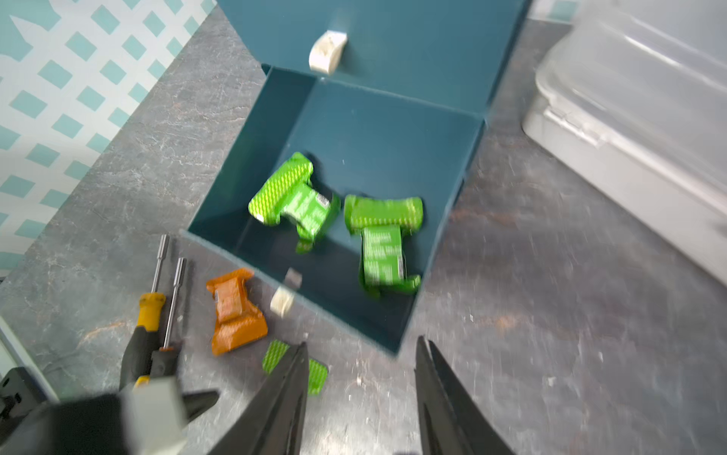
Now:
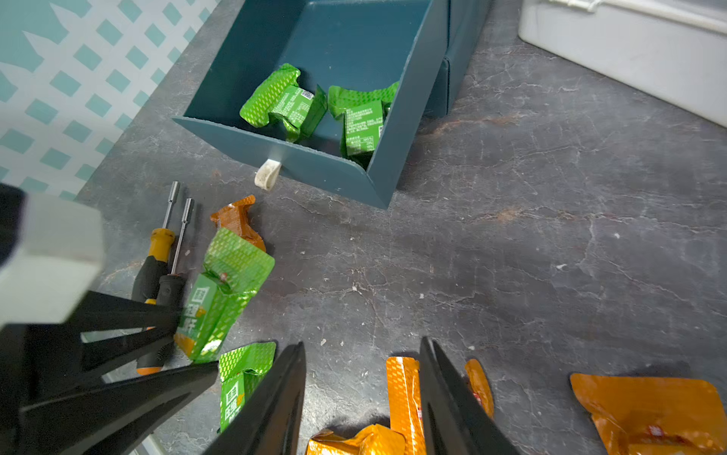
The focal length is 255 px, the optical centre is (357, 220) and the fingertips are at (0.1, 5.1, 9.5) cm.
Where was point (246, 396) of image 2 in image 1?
out of view
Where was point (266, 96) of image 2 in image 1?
[277, 190]
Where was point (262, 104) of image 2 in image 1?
[272, 198]
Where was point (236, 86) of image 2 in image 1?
[244, 167]
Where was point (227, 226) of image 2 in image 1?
[226, 300]
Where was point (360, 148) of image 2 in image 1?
[378, 278]
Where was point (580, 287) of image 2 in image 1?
[567, 403]
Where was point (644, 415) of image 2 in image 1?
out of view
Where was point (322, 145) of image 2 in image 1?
[335, 250]
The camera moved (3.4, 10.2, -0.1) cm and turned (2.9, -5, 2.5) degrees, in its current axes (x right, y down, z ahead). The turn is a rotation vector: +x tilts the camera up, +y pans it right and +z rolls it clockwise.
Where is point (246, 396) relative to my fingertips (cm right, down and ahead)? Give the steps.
In image 1: out of view, so can't triangulate
Depth ≈ 22.5 cm
Right of the camera ≈ -9.9 cm
Down from the camera ≈ 14.5 cm
Offset = (right, down, depth) − fingertips = (-9.9, 14.5, 22.5) − (0.1, 5.1, 9.5) = (-10.0, 9.4, 13.0) cm
Would the fingertips close on that exact spot? no
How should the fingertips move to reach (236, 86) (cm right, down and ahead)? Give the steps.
In image 1: (244, 167)
Lens distortion: small
With the camera's turn undone = (244, 167) rotated by (-2.9, 5, -2.5) degrees = (269, 186)
Parallax in y = 186 − 86 = 100 px
Pixels from centre = 186 − 220 = -34 px
Depth = (focal length × move down − pixels from centre × move ahead) / parallax = (255 × 10.2 − (-34) × (-0.1)) / 100 = (2601 − 3.4) / 100 = 2597.6 / 100 = 26.0 cm
Right of the camera ≈ -12.4 cm
Down from the camera ≈ -12.7 cm
Offset = (right, down, depth) − fingertips = (-12.4, -12.7, 26.0) − (0.1, 5.1, 9.5) = (-12.5, -17.8, 16.5) cm
Would the fingertips close on that exact spot? no
